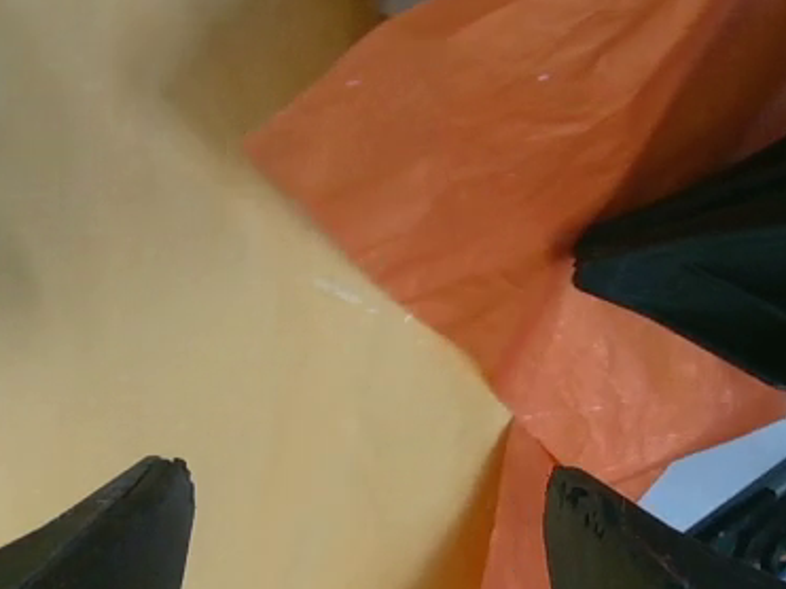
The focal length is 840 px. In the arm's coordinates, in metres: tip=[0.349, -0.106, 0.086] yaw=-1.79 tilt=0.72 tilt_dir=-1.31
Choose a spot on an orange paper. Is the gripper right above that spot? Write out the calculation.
Orange paper: pixel (668, 30)
Where the gripper would land: (167, 311)
Error right in the image ≈ 0.141 m
Error up in the image ≈ 0.053 m
Image right, in the arm's axes = (cos(yaw), sin(yaw)) = (cos(-1.79), sin(-1.79)) = (-0.217, -0.976)
Image up, in the arm's axes = (-sin(yaw), cos(yaw)) = (0.976, -0.217)
Move = error right × image right + error up × image up = 0.141 × (-0.217, -0.976) + 0.053 × (0.976, -0.217) = (0.021, -0.149) m
New position = tip + move = (0.349, -0.106) + (0.021, -0.149) = (0.370, -0.255) m
Length of the move = √(0.021² + (-0.149)²) = 0.150 m
Lined up (within 0.02 m)? 0.150 ≥ 0.02, so no
